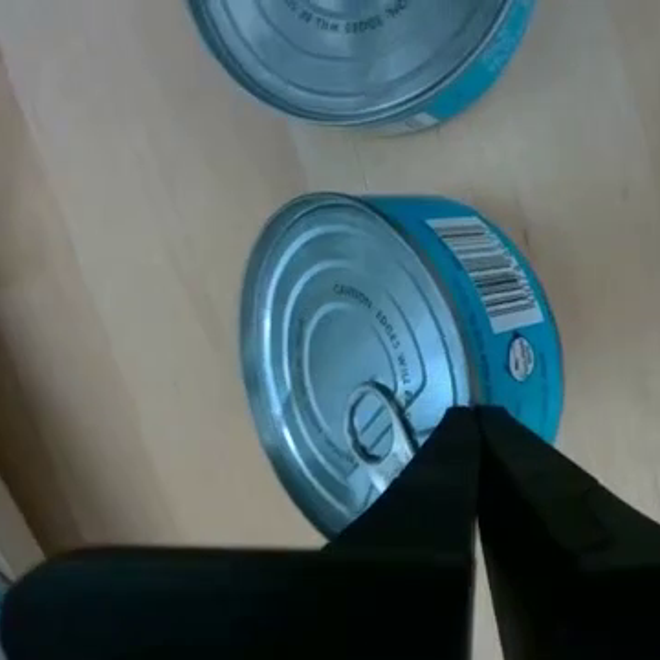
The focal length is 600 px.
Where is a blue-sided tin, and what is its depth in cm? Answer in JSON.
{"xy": [398, 329], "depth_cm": 11.6}
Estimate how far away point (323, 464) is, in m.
0.136
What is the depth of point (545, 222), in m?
0.163
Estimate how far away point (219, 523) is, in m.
0.214
